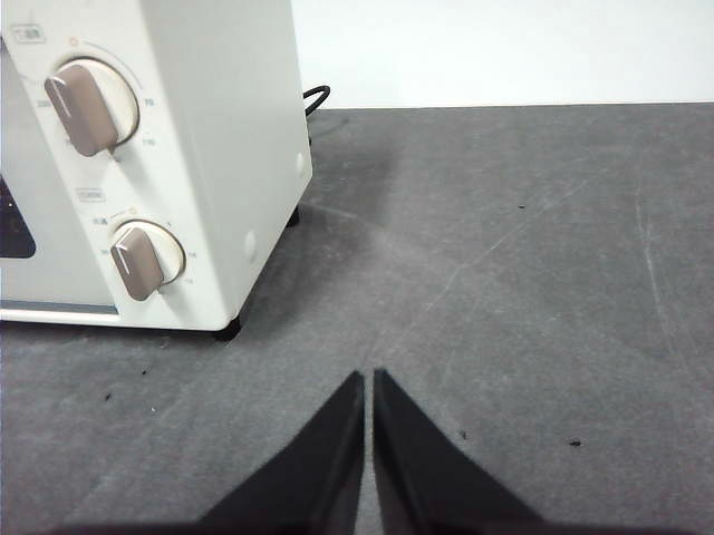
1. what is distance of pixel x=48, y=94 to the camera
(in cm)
19.4 centimeters
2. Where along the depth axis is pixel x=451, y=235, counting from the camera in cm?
40.9 centimeters
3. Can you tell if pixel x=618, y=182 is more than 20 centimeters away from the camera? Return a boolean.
True
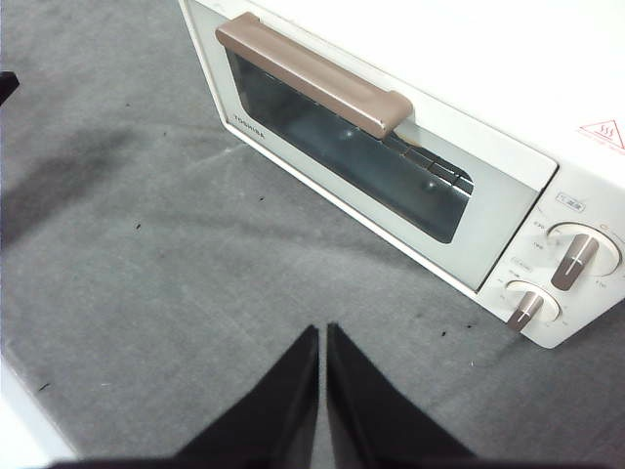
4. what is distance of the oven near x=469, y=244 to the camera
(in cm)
30.9 centimeters
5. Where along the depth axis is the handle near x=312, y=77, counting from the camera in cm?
25.8 centimeters
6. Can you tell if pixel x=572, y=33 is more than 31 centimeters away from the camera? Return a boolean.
False
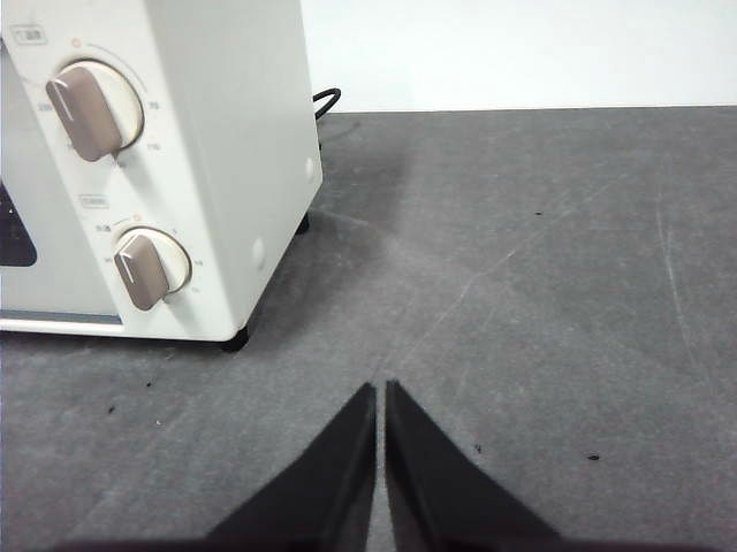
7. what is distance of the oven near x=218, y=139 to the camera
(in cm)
24.5 centimeters
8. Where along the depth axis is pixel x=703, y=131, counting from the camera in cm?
58.4 centimeters
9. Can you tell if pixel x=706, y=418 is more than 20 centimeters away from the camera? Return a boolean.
True
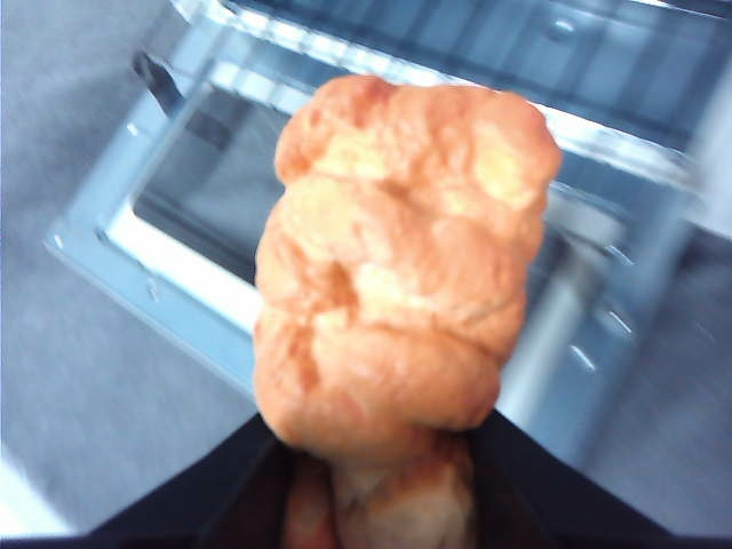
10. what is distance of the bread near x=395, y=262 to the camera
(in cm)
8.3 centimeters
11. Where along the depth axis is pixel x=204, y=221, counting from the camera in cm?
32.3 centimeters
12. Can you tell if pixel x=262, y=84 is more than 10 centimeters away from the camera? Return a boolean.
True
